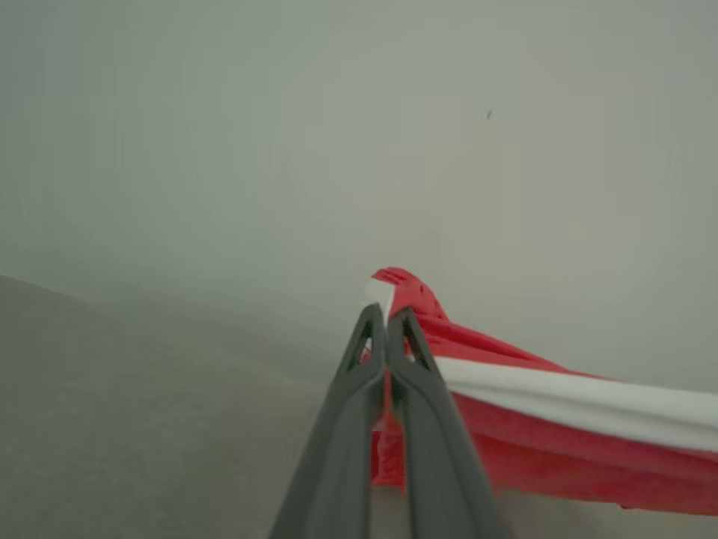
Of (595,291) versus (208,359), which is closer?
(208,359)

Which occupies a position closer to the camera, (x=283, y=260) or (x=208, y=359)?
(x=208, y=359)

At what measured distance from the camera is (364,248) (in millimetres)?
498

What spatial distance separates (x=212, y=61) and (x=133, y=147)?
150 millimetres

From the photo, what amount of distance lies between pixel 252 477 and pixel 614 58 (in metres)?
0.498

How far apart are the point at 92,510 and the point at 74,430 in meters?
0.053

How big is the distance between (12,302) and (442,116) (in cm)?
42.6

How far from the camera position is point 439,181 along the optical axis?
0.443 m

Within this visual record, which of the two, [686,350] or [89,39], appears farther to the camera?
[686,350]

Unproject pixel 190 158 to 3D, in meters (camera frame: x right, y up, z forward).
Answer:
(-0.206, 0.135, 0.462)

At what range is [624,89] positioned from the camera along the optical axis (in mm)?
372

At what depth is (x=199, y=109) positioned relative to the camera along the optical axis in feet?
1.419

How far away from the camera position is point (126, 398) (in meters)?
0.249

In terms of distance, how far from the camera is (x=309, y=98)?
0.414 meters

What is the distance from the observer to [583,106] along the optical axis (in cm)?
38.6

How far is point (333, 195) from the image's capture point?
0.466m

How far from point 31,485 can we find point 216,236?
0.362 metres

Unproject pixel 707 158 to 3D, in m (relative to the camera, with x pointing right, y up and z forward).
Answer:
(0.400, 0.129, 0.393)

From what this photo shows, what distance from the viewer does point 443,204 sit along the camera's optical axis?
0.456m

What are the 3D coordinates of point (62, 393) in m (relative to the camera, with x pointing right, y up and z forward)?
(-0.192, -0.080, 0.236)

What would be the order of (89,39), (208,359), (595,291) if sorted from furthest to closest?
(595,291), (89,39), (208,359)

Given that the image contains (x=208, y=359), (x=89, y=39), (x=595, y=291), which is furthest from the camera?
(x=595, y=291)

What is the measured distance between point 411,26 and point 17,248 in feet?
2.081
